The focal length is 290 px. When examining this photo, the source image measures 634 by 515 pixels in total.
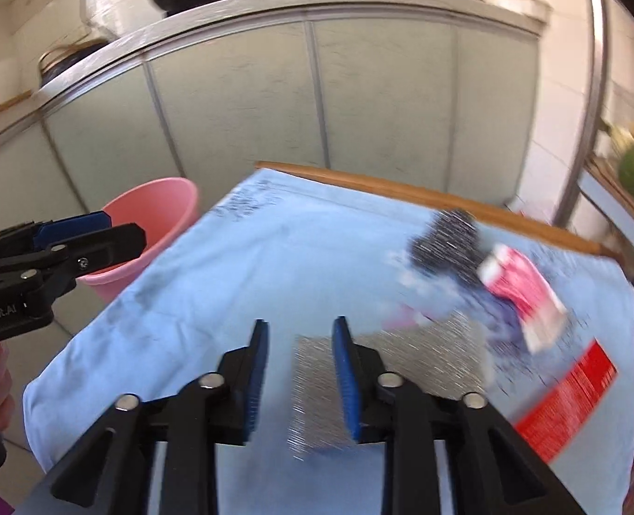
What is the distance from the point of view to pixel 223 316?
0.229 m

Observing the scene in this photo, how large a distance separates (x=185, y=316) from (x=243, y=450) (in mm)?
128

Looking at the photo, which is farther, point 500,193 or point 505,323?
point 500,193

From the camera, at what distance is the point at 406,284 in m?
0.233

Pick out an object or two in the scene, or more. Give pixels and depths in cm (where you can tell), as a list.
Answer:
- red box (569, 393)
- pink-and-white wrapper (522, 290): 18.2 cm
- silvery bubble-wrap sheet (392, 365)
- dark scrubber ball (448, 239): 21.3 cm

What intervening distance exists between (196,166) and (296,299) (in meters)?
0.621

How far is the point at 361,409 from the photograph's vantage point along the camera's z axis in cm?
7.1

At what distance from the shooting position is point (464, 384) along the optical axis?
163 millimetres

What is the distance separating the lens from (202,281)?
25.7cm

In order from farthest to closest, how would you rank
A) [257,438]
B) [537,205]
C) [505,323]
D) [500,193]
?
[500,193] > [537,205] > [505,323] > [257,438]

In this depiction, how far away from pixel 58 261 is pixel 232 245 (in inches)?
8.24

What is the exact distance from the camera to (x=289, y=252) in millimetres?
274

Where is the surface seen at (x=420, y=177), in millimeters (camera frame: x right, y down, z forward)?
(328, -251, 839)

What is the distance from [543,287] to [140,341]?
330 millimetres

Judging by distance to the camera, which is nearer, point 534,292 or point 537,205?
point 534,292

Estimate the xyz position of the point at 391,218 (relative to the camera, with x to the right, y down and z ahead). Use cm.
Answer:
(7.8, -4.0, 28.9)

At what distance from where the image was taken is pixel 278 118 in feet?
2.139

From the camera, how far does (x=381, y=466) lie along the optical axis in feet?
0.445
